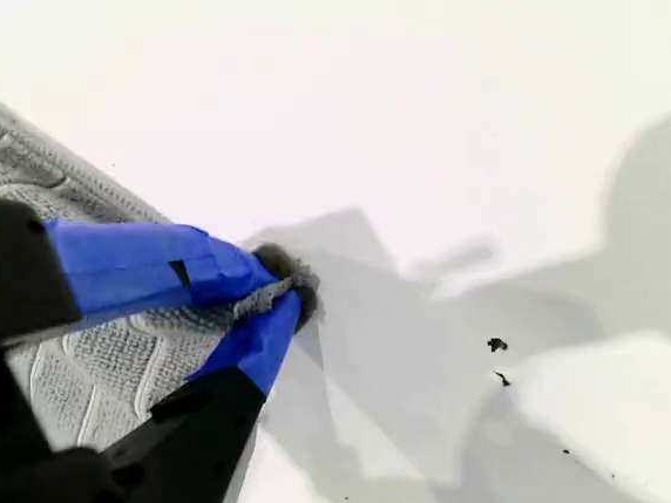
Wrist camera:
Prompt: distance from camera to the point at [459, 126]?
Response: Around 0.101 meters.

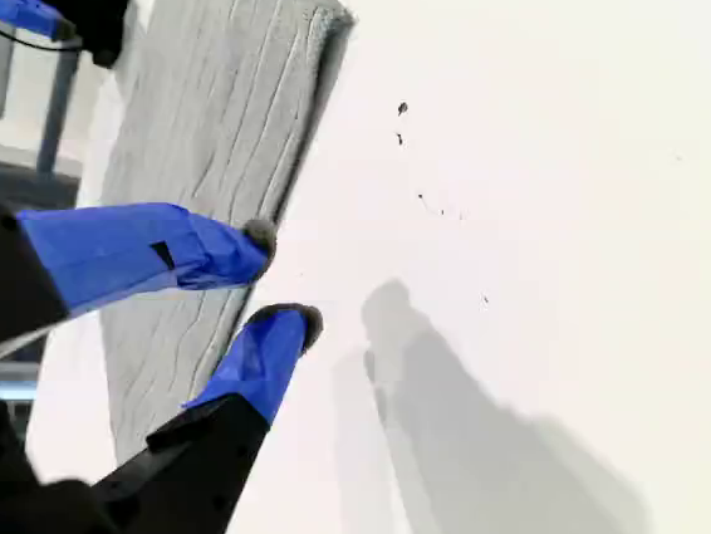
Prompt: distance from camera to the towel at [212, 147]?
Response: Around 0.270 meters.

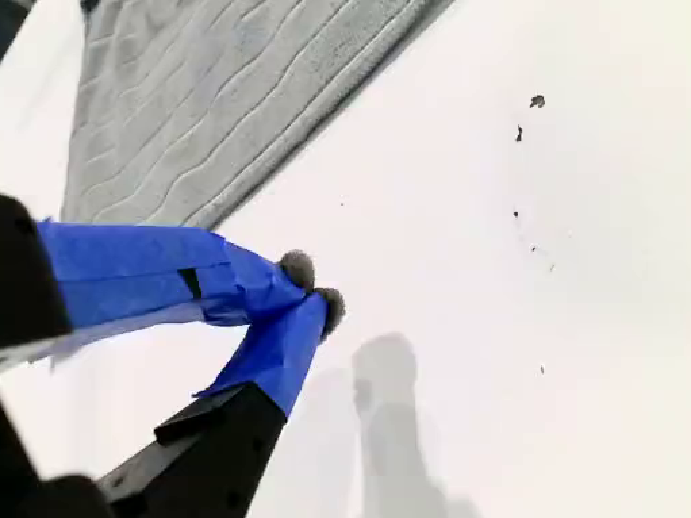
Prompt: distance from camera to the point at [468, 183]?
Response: Around 0.149 meters.

